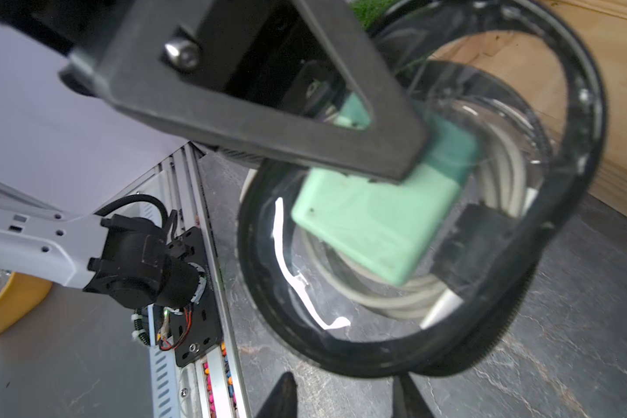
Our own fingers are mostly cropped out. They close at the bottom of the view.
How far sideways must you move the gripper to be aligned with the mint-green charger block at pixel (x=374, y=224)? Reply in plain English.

Should be 0.9 centimeters right.

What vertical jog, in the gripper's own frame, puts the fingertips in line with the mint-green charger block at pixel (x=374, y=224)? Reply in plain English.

The mint-green charger block at pixel (x=374, y=224) is 5.1 centimeters up.

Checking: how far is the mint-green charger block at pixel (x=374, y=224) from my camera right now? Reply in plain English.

The camera is 8.3 centimeters from the mint-green charger block at pixel (x=374, y=224).

